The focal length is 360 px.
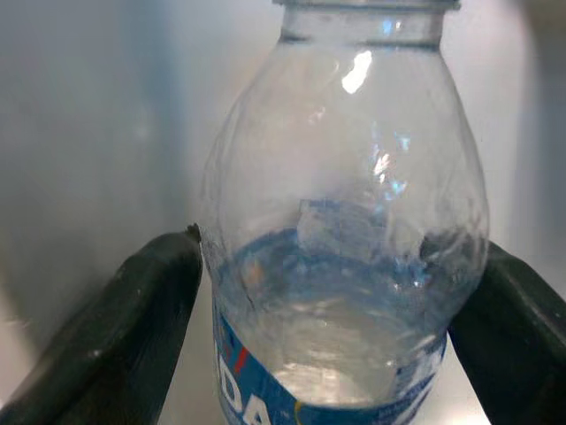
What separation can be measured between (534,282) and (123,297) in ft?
0.256

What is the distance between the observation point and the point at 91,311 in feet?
0.242

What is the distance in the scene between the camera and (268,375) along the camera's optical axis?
0.263ft

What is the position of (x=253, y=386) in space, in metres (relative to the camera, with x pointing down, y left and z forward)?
(0.040, 0.007, 0.082)

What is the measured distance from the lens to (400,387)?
0.080 m

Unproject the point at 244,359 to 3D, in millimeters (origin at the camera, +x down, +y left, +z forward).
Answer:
(33, 9, 81)

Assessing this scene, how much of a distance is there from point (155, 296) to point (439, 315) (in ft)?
0.213

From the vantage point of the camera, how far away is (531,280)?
6.8cm

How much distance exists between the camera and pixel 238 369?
0.271ft

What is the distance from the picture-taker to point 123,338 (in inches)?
2.65

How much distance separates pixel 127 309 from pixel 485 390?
7.7cm

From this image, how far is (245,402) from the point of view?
3.36 inches

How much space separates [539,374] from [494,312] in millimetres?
12

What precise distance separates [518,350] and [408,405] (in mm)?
30

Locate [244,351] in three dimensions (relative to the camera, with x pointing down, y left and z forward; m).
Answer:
(0.031, 0.009, 0.080)

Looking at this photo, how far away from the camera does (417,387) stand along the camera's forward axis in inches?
3.23

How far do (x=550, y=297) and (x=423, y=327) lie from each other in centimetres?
2.6

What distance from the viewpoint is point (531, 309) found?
6.3 centimetres
